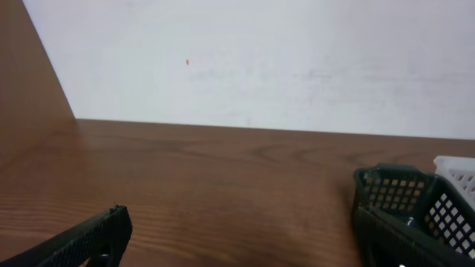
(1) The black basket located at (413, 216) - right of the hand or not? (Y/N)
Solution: Y
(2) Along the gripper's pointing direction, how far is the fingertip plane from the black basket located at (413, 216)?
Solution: 208 millimeters
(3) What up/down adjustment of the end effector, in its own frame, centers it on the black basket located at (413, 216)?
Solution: 207 millimeters down
